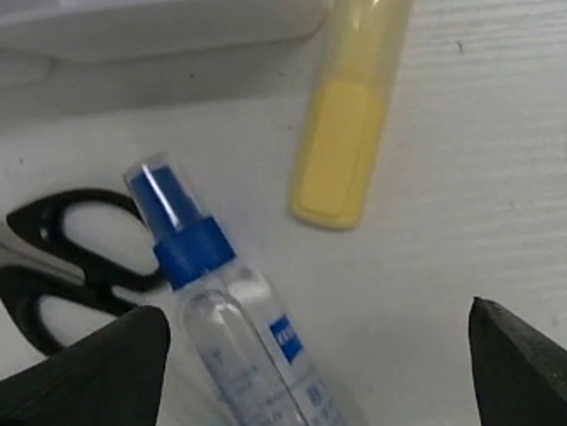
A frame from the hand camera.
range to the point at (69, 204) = 24.1 cm
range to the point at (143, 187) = 21.6 cm
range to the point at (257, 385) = 21.5 cm
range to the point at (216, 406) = 24.0 cm
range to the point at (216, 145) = 23.2 cm
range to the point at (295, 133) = 22.7 cm
